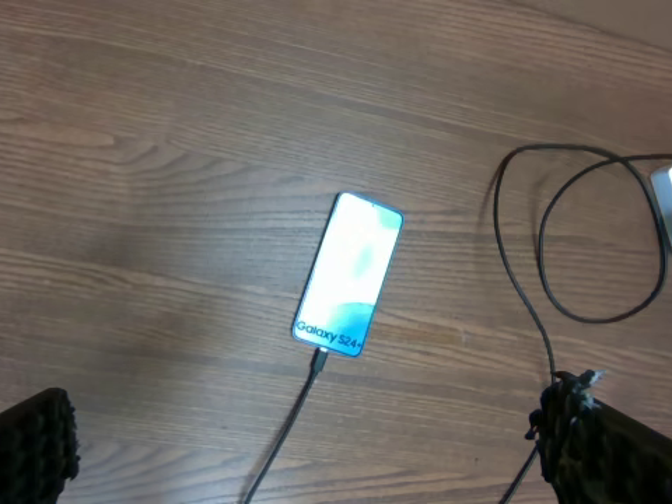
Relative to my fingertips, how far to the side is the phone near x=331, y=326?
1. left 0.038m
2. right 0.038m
2

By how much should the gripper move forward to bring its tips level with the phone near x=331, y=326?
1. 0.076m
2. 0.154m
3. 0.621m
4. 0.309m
4

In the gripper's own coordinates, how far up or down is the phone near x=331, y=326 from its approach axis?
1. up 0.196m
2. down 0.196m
2

